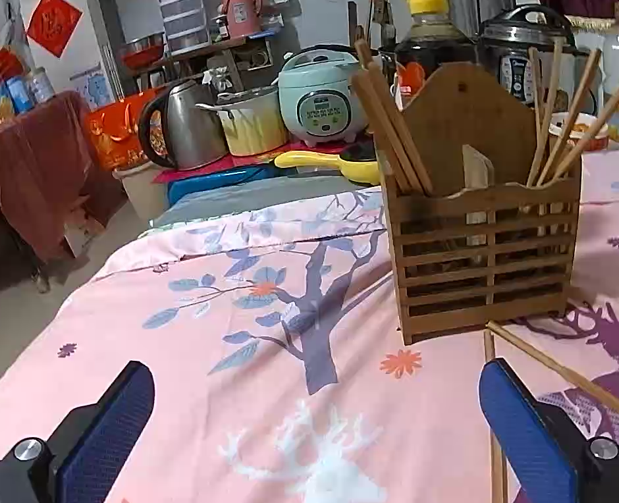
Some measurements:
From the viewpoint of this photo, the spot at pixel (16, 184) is 1298 mm away.
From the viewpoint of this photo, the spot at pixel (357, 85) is 202 mm away.
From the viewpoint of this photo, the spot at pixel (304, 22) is 2102 mm away.
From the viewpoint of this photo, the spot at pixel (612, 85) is 550 mm away.
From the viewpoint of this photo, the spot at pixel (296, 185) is 741 mm away.
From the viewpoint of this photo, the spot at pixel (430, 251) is 272 mm away.
